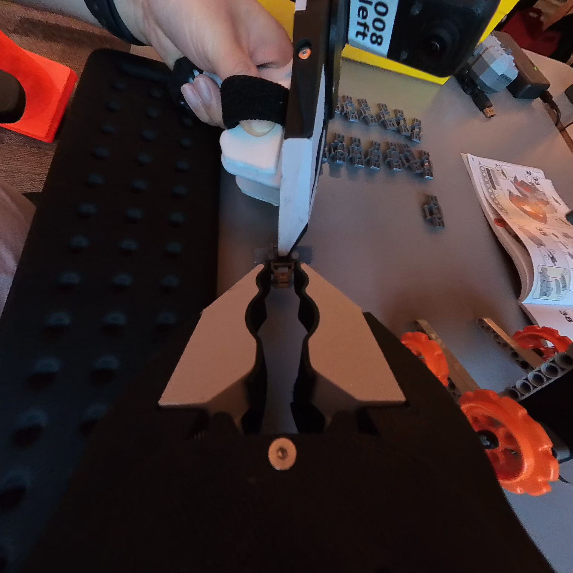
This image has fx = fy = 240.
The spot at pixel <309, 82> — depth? Roughly 0.118 meters
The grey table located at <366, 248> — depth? Roughly 0.205 meters
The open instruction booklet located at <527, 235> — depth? Roughly 0.232 meters
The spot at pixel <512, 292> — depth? Roughly 0.227 meters
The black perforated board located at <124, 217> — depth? Roughly 0.142 meters
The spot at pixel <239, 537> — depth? Roughly 0.040 meters
